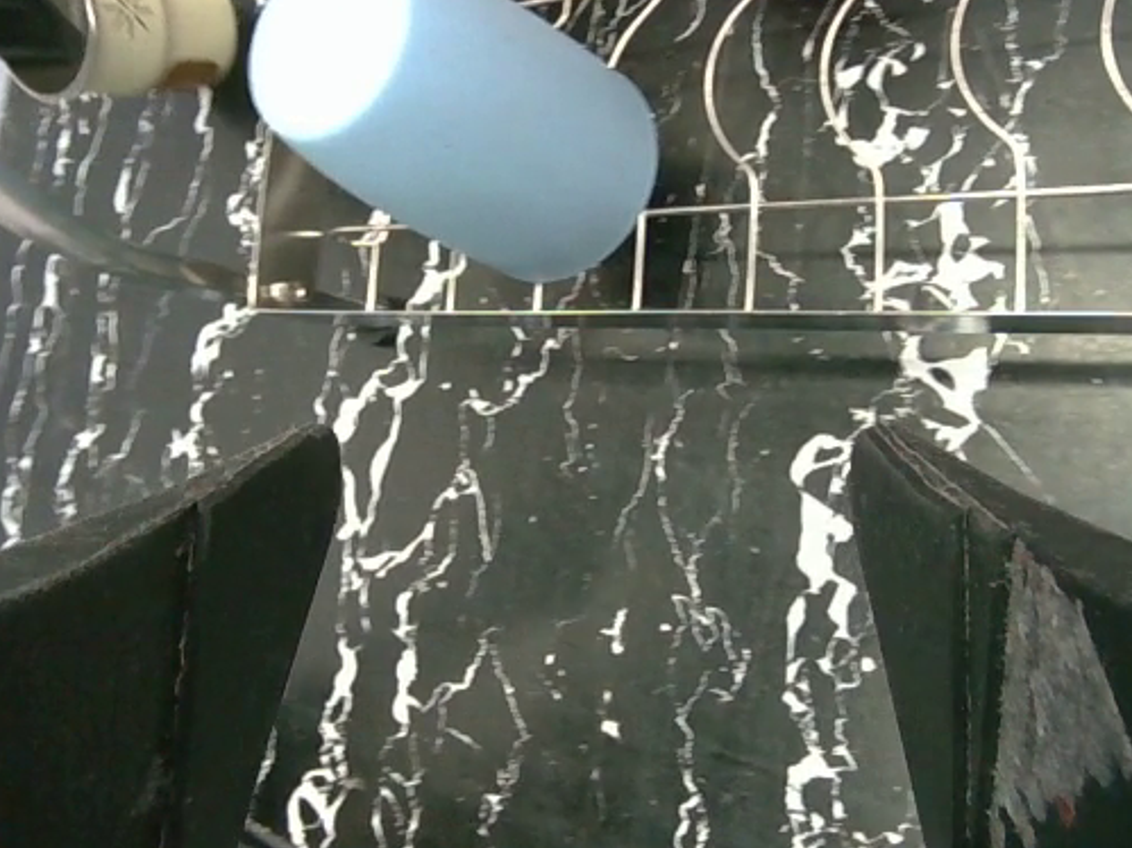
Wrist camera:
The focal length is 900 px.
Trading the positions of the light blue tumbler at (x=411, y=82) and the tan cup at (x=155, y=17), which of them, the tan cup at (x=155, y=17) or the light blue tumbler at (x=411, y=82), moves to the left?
The light blue tumbler.

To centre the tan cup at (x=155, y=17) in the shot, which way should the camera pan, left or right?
Left.

